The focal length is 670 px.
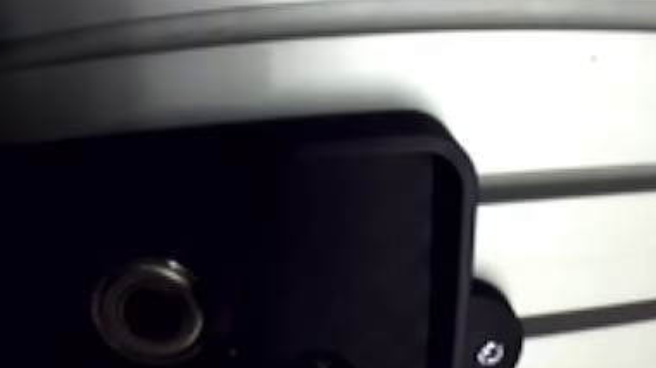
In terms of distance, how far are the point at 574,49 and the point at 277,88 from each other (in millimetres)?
82

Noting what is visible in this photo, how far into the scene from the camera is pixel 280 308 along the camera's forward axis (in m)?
0.181

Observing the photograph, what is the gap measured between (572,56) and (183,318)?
0.419 ft

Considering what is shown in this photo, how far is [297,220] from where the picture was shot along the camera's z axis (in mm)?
172

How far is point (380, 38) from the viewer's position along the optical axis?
0.165 meters

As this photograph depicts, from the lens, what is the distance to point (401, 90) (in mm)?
171

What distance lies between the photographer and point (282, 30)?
16.7cm

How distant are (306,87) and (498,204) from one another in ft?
0.214

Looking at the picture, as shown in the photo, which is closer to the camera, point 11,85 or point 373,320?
point 11,85

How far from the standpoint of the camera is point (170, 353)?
172mm

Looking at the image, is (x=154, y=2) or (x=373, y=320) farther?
(x=373, y=320)

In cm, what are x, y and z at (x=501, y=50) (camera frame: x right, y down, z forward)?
(4.6, -3.5, 16.9)

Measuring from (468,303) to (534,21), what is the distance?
8.2 cm

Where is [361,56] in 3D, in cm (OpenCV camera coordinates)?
(0.9, -3.2, 16.7)

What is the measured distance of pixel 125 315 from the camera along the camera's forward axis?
0.557ft

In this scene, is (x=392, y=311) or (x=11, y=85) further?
(x=392, y=311)

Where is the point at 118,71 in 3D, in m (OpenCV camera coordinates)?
(-0.053, -0.029, 0.162)

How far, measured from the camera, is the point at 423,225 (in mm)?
182

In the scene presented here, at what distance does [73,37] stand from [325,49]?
66 mm

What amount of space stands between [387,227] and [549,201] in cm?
5.1

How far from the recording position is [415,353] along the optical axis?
0.200 metres
